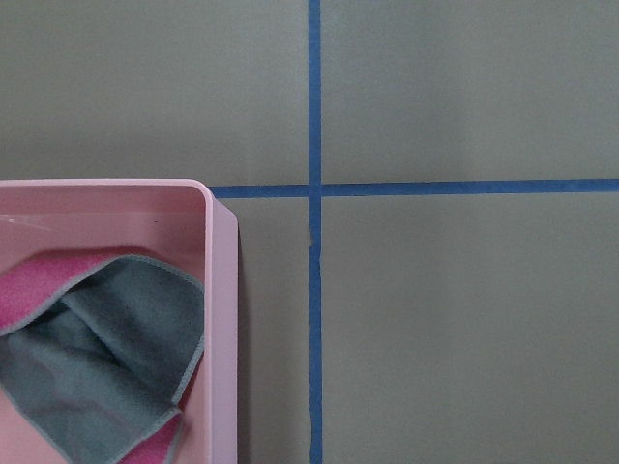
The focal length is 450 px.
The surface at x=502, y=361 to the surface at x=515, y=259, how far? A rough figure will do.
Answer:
Approximately 81 mm.
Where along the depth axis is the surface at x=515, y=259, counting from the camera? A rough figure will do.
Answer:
The camera is 356 mm from the surface at x=515, y=259.
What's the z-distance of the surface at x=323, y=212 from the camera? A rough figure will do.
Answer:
367 mm.
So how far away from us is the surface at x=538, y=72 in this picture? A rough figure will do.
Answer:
Depth: 360 mm.
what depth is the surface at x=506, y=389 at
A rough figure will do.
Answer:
It's about 352 mm away.
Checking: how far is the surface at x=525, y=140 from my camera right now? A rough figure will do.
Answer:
The surface at x=525, y=140 sits about 359 mm away.
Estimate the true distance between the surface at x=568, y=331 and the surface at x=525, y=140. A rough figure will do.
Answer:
My estimate is 154 mm.
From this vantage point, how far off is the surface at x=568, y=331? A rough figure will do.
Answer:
351 mm or so.
